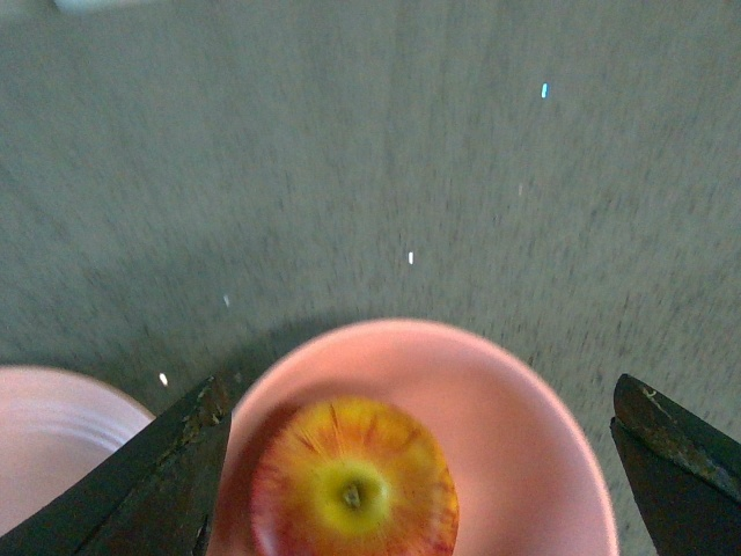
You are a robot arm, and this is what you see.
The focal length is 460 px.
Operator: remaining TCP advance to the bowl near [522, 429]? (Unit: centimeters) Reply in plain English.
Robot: Along where the gripper points, the separation between its tips and the bowl near [522, 429] is 4.4 centimeters.
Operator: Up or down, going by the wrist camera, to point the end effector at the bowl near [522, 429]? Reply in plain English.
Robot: In the camera picture, the vertical way to aim at the bowl near [522, 429] is down.
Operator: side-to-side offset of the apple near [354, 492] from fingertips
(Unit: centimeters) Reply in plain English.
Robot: The off-center distance of the apple near [354, 492] from the gripper centerline is 1.3 centimeters to the left.
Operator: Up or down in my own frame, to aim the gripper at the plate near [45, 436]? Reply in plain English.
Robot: In gripper coordinates, pointing straight at the plate near [45, 436] requires the gripper to move down.
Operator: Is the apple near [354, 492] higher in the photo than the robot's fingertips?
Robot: No.
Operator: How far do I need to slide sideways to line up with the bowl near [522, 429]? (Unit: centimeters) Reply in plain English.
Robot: The off-center distance of the bowl near [522, 429] from the gripper centerline is 4.8 centimeters to the right.
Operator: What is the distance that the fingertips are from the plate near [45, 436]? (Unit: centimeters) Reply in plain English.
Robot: The distance separating the plate near [45, 436] from the fingertips is 17.7 centimeters.
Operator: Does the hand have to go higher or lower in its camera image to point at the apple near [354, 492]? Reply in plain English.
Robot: From the wrist cam's viewpoint, getting the tool on the apple near [354, 492] means going down.
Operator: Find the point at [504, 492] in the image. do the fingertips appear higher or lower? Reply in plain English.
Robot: In the image, the fingertips appear higher than the point at [504, 492].
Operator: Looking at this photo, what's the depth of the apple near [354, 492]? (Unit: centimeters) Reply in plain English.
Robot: The camera's distance to the apple near [354, 492] comes out to 13.9 centimeters.
